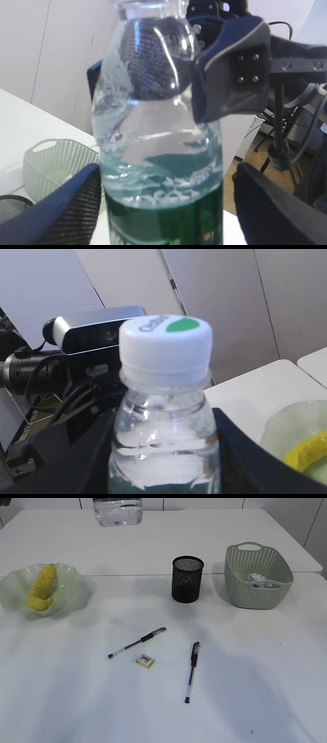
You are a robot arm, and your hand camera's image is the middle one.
depth at the surface at <8, 306>: 1.118 m.
depth at the surface at <288, 423>: 0.567 m.
depth at the surface at <303, 379>: 0.698 m.
depth at the surface at <53, 482>: 0.064 m.
depth at the surface at <215, 478>: 0.087 m.
depth at the surface at <273, 265>: 1.191 m.
the surface at <219, 288> camera distance: 1.193 m.
est. distance the surface at <219, 288> to the surface at <303, 379>: 0.646 m.
